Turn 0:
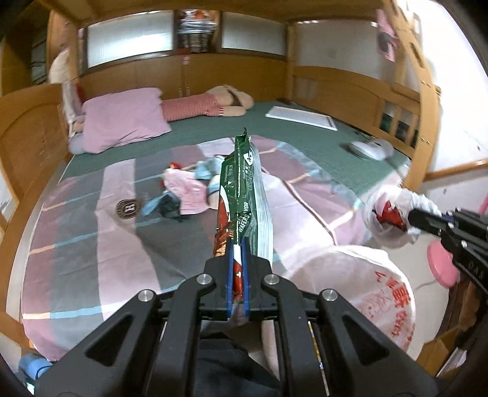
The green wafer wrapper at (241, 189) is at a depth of 5.1in.
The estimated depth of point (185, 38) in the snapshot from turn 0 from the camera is 46.1in.
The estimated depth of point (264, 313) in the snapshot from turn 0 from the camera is 2.5in.
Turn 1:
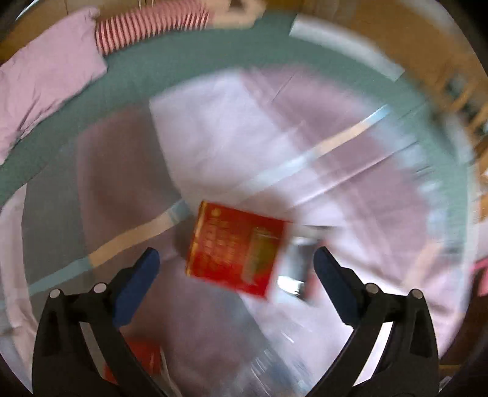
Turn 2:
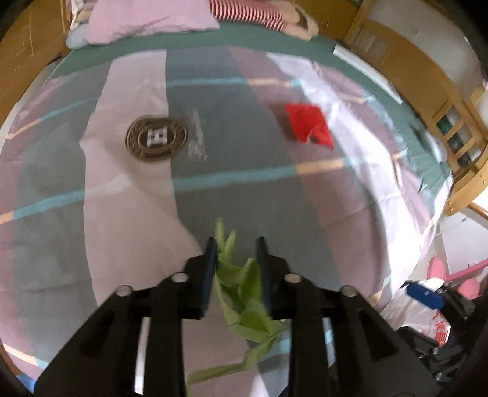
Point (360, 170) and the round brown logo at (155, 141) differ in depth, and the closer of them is the round brown logo at (155, 141).
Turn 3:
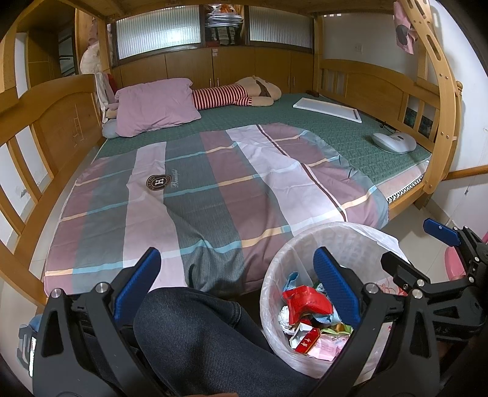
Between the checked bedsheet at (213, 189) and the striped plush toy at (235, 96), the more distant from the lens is the striped plush toy.
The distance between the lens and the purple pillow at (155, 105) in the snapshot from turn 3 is 36.3in.
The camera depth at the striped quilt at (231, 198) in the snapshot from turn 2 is 7.9in.
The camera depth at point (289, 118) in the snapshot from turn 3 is 38.2in.
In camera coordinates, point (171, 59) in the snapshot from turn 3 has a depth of 45.3in.
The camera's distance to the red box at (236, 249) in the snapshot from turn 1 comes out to 4.7in.
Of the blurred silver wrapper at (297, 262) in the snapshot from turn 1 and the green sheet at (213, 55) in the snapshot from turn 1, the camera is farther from the green sheet.
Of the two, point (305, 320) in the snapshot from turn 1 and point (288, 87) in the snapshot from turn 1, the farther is point (288, 87) in the snapshot from turn 1.
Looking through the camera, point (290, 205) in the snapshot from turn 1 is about 6.7in away.
